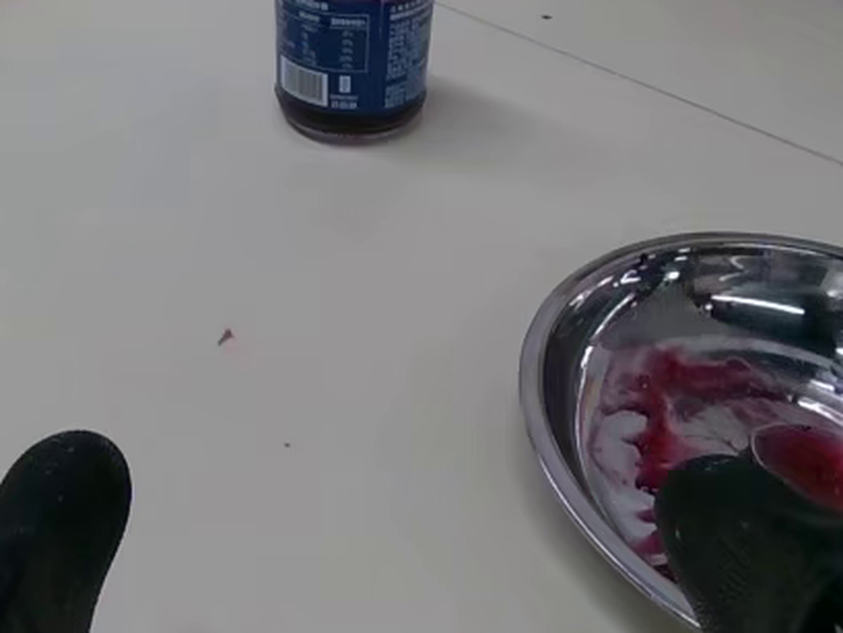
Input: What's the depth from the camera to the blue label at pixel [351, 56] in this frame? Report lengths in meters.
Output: 0.277 m
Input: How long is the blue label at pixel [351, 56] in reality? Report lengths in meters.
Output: 0.053 m
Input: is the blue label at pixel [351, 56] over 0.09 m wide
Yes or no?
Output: no
